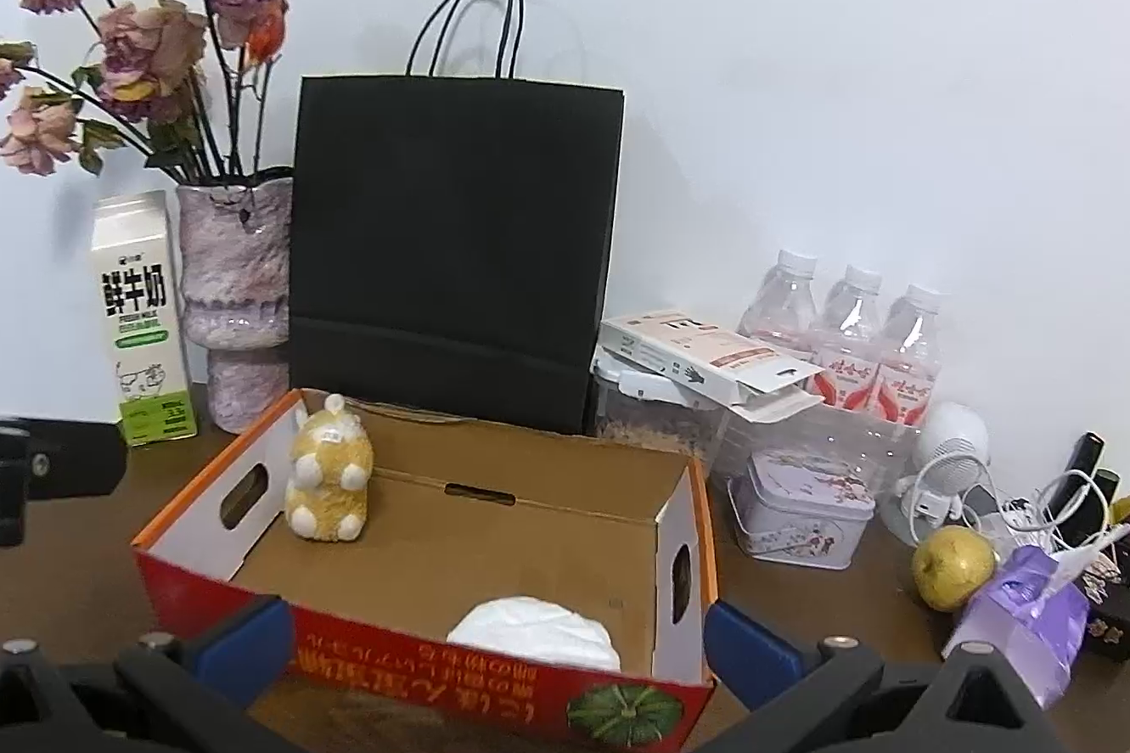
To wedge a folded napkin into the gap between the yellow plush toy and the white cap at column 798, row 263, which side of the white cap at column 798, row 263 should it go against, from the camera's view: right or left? left
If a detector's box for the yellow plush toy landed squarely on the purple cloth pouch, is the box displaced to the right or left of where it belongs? right
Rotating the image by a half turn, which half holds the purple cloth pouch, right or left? left
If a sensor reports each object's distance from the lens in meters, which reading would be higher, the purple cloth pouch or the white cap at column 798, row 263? the white cap
